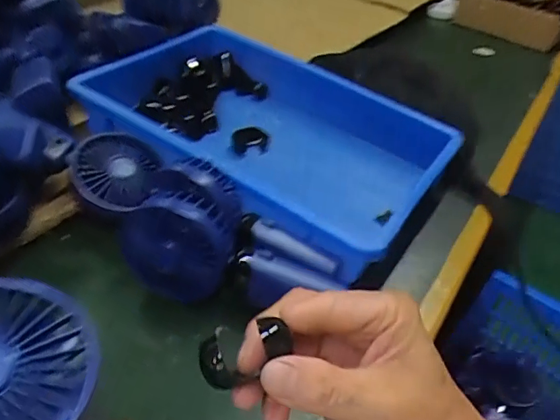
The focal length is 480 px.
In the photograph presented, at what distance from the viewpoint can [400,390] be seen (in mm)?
223

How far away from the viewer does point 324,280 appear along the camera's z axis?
1.252 ft

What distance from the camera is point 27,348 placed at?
0.209 m

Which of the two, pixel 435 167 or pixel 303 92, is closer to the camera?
pixel 435 167

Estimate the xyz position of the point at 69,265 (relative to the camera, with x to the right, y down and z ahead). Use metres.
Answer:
(-0.188, 0.050, 0.433)

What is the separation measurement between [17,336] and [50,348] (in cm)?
1.5

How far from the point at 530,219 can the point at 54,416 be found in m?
1.721

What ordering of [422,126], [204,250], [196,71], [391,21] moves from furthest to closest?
[391,21] → [196,71] → [422,126] → [204,250]

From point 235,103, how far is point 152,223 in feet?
0.936

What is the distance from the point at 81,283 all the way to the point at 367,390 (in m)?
0.296

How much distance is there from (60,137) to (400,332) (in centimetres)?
35.5

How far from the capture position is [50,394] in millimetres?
201

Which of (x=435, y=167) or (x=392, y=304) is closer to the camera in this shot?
(x=392, y=304)

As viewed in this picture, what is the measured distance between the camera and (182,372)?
0.372m

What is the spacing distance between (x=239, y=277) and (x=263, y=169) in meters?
0.195

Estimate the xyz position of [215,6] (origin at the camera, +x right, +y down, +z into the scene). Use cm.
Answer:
(-10.5, -33.3, 79.2)

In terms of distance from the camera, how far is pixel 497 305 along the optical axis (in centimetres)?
95.5

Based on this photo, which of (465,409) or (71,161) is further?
(71,161)

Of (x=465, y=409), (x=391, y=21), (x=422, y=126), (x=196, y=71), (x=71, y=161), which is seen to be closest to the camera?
(x=465, y=409)

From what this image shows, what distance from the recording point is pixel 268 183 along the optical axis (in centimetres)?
54.6

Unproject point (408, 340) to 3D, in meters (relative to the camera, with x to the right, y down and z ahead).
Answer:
(0.062, 0.063, 0.233)

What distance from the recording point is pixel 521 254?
1551mm

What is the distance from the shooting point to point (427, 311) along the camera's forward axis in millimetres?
430
